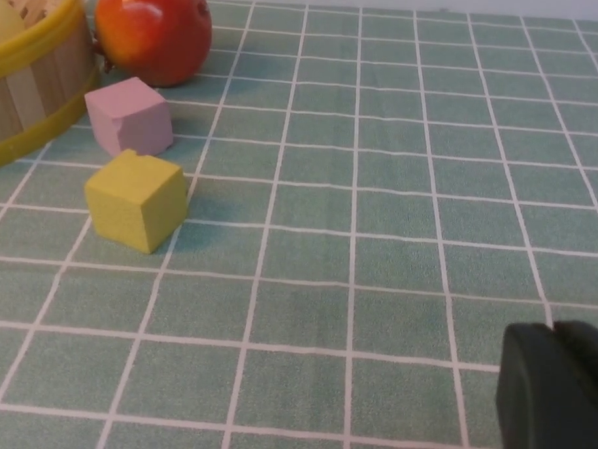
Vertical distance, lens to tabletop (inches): 8.9
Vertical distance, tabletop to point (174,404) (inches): 0.0
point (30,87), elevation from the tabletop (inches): 1.5
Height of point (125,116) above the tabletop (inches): 1.3
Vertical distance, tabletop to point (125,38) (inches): 1.8
